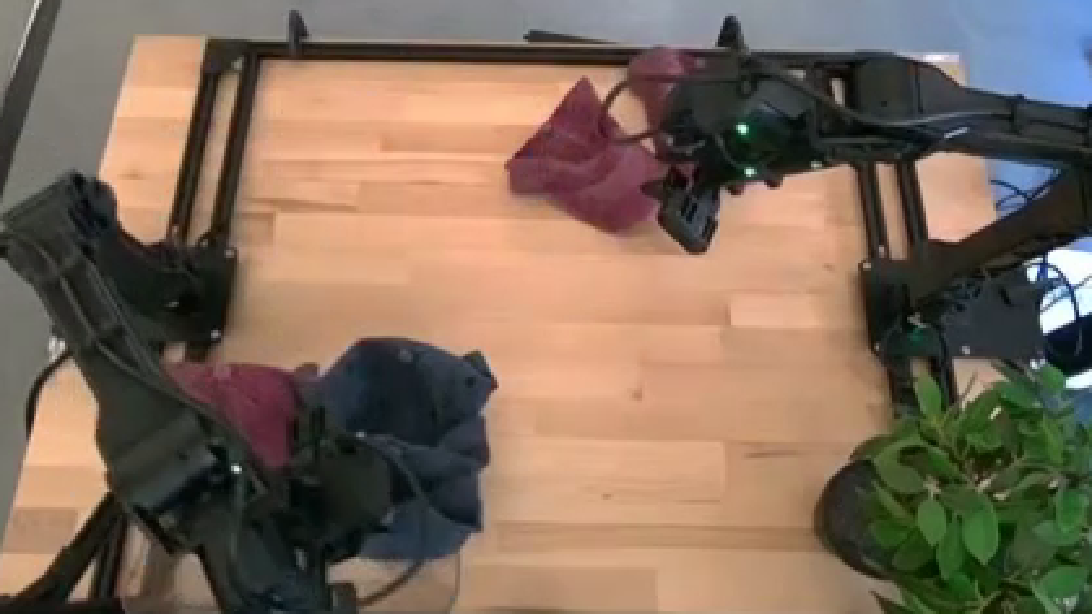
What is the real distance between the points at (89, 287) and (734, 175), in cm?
51.4
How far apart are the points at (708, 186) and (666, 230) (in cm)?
5.8
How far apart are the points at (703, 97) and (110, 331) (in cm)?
46.3
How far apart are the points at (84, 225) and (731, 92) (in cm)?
50.5
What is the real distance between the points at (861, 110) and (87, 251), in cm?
58.2
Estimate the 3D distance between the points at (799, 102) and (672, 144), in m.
0.12
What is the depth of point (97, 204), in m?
0.66
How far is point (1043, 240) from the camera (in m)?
0.77
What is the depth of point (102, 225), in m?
0.66
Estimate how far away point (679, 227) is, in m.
0.70
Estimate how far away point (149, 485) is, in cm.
52.4
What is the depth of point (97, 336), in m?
0.57
